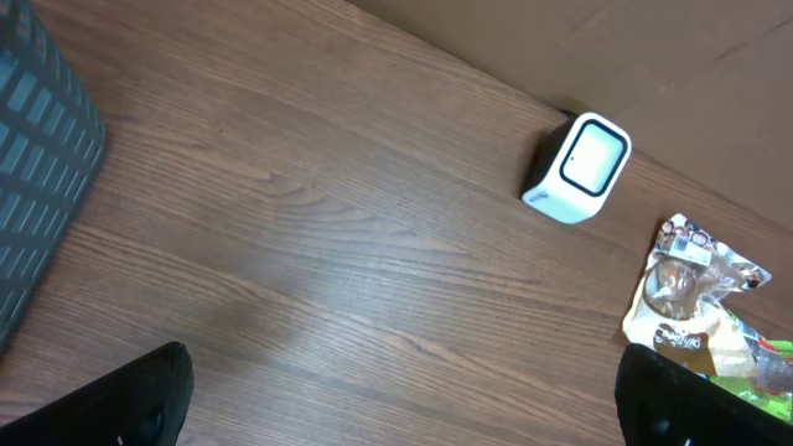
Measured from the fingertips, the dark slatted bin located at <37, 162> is 33 cm away.
